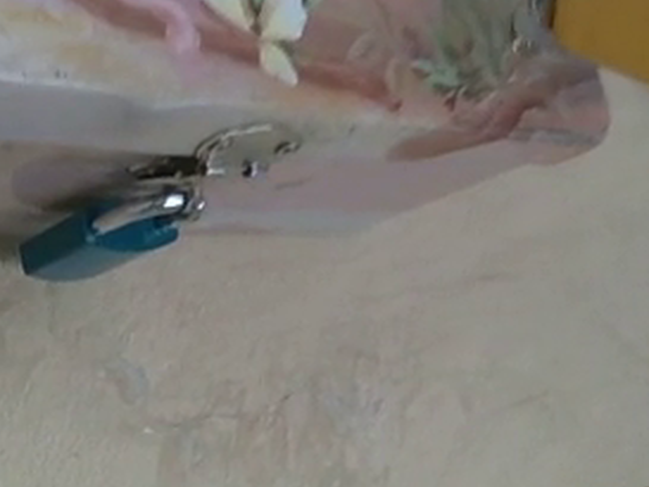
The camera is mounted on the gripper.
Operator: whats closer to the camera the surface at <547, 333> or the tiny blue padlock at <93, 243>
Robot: The tiny blue padlock at <93, 243>
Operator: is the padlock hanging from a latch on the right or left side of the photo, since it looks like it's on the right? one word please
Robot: left
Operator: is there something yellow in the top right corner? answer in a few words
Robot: yes, there is
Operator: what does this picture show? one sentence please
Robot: a teal padlock hangs from a metal latch on a pinkish box-like object with a floral design, against a plain beige surface.
